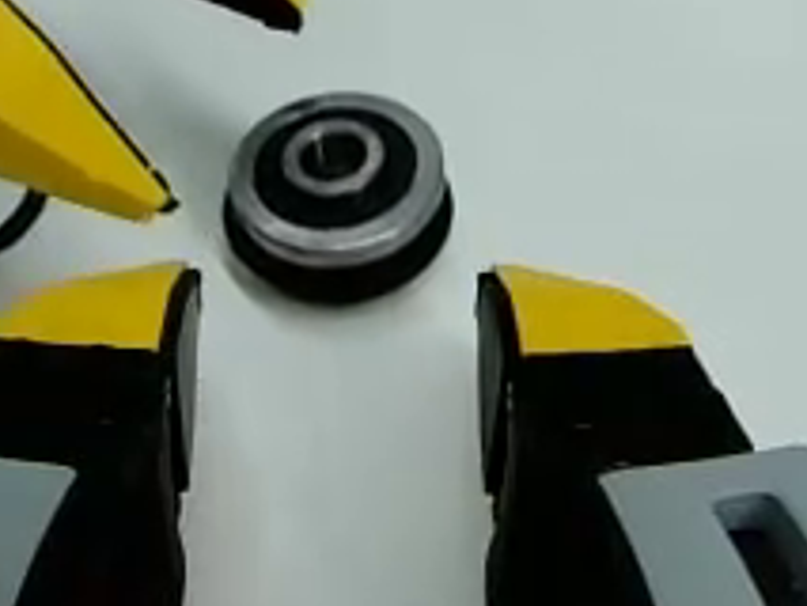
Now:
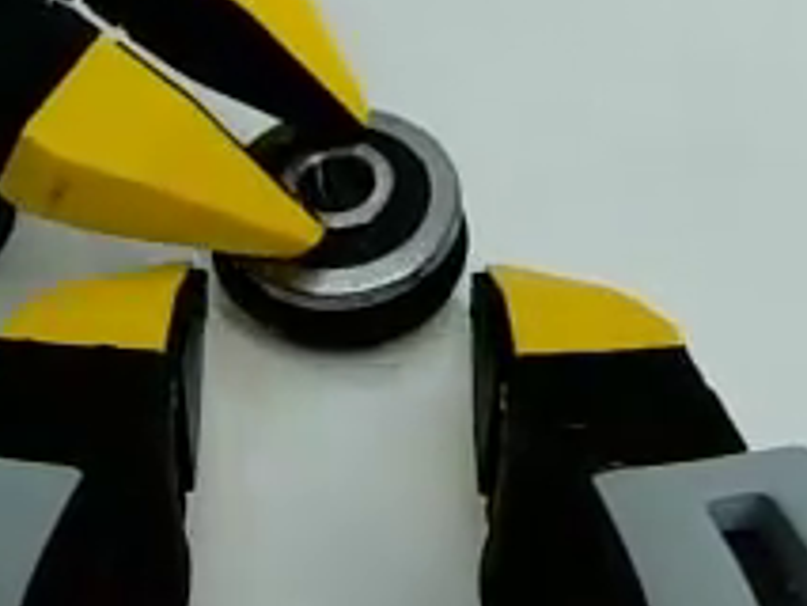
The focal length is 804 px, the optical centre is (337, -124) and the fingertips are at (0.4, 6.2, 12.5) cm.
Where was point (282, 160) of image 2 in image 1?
[287, 135]
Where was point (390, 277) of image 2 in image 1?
[378, 237]
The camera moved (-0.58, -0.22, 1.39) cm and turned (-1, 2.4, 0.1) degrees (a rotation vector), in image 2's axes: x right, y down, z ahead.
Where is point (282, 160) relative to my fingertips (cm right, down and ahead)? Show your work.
In image 1: (287, 135)
Lens distortion: too large to triangulate
Depth ≈ 13.4 cm
Right of the camera ≈ -1.0 cm
Down from the camera ≈ 5.0 cm
From the fingertips = (right, down, depth) − fingertips = (-1.0, 5.0, 13.4) − (0.4, 6.2, 12.5) = (-1.4, -1.2, 0.9) cm
Between the fingers? maybe
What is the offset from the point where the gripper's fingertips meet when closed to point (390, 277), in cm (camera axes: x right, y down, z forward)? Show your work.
In image 1: (378, 237)
Lens distortion: too large to triangulate
Depth ≈ 11.3 cm
Right of the camera ≈ 0.8 cm
Down from the camera ≈ 6.2 cm
From the fingertips = (right, down, depth) − fingertips = (0.8, 6.2, 11.3) − (0.4, 6.2, 12.5) = (0.4, 0.0, -1.2) cm
Between the fingers? yes
